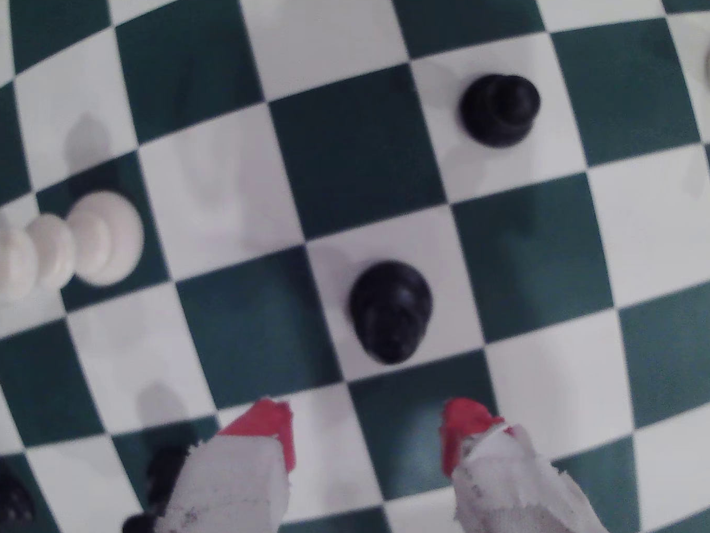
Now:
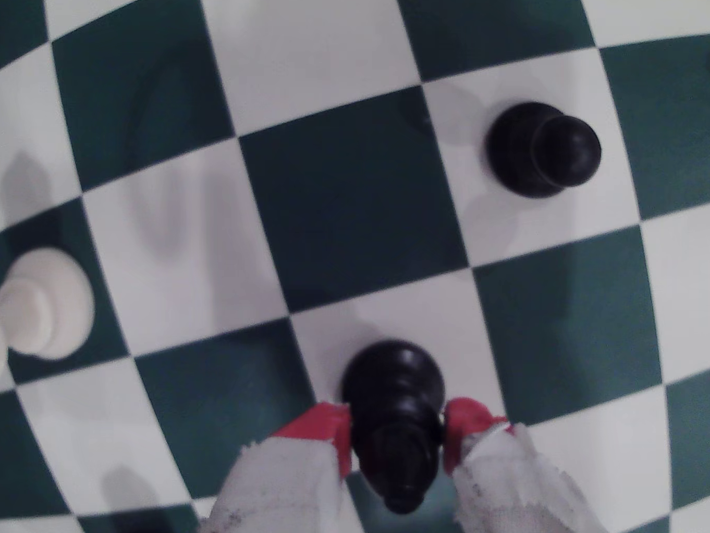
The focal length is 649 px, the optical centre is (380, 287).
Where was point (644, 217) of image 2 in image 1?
[589, 165]
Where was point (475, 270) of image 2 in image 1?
[452, 206]
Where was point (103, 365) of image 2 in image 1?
[147, 290]
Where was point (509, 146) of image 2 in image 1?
[476, 107]
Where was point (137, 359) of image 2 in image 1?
[177, 284]
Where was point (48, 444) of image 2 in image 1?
[91, 365]
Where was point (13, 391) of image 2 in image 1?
[63, 319]
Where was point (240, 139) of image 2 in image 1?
[269, 103]
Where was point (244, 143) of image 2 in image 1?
[272, 107]
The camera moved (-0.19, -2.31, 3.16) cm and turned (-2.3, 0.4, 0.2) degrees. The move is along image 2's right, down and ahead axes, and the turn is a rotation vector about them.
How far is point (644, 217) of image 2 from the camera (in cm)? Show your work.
Same point in image 1: (589, 165)
Lens distortion: too large to triangulate
Depth by eye ≈ 12.2 cm
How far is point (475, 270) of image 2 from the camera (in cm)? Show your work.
Same point in image 1: (452, 206)
Lens distortion: small
With the camera's turn undone = (452, 206) rotated by (2.3, -0.4, -0.2) degrees = (447, 179)
Parallax in y = 179 - 270 = -91 px
Pixels from centre = 179 - 287 = -108 px
Depth = (focal length · move down - pixels from centre · move ahead) / parallax = (649 · (-2.31) - (-108) · 3.16) / (-91) = (-1499.19 - (-341.28)) / (-91) = -1157.91 / (-91) = 12.7 cm
